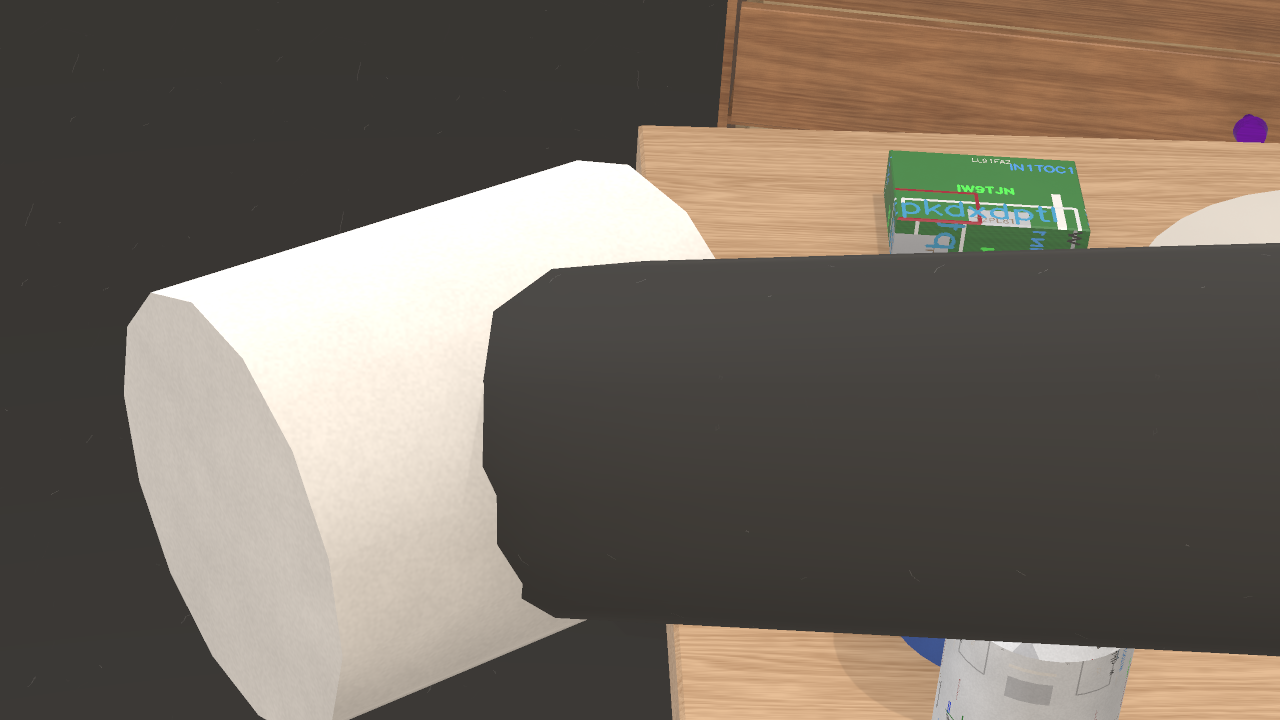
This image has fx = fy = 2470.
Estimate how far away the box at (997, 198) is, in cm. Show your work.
True size ~ 9.9 cm
Opposite edges: (885, 202), (1082, 196)
Apparent size = sqrt((1082 - 885)**2 + (202 - 196)**2) = 197 px
Depth = focal length * true size / apparent size = 2470 * 9.9 / 197 = 124.1 cm
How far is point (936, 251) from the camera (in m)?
1.212
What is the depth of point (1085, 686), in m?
0.845
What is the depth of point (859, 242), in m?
1.232
